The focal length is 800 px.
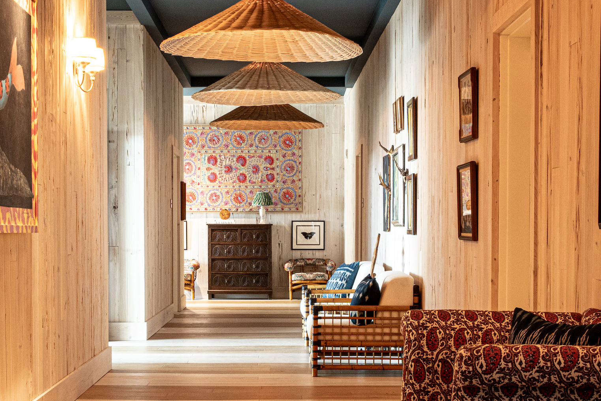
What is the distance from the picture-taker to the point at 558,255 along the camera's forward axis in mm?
3382

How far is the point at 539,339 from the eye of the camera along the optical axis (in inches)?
100

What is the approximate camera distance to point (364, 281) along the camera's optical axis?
660cm

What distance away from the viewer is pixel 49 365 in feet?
15.6

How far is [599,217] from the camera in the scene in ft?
9.33

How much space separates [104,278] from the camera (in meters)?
6.43

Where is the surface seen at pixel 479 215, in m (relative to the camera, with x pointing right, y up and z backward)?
(1.03, -0.09, -4.64)

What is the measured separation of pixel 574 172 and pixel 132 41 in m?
6.04

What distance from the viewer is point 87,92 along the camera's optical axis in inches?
225

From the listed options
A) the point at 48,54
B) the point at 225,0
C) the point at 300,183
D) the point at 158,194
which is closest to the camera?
the point at 48,54

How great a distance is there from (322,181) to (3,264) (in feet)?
34.9

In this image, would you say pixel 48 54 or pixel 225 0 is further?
pixel 225 0

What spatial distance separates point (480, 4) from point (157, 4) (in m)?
4.28

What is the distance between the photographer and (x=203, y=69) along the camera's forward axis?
11354 mm

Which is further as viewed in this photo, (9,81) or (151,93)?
(151,93)

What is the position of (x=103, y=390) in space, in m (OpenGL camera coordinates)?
(-1.41, -1.35, -5.67)

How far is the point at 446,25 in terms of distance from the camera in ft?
18.5

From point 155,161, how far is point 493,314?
6.72 m

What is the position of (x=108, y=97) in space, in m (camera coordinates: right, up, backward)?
(-2.02, 1.08, -8.42)

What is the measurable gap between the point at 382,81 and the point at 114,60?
114 inches

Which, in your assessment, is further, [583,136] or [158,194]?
[158,194]

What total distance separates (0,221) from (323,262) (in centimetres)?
1039

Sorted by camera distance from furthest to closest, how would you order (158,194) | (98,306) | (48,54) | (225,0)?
(158,194) → (225,0) → (98,306) → (48,54)
